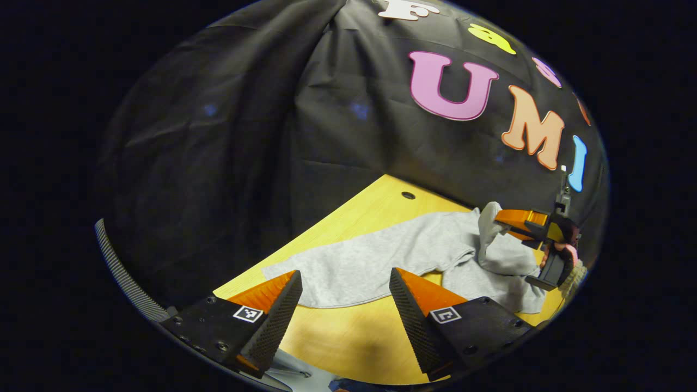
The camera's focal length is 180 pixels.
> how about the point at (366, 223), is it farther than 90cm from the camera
no
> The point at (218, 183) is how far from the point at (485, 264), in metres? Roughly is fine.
Roughly 0.72m in a straight line.
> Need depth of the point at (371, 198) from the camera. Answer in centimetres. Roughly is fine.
Somewhere near 52cm.
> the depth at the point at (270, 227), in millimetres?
Its depth is about 691mm.
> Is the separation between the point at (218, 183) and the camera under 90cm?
yes
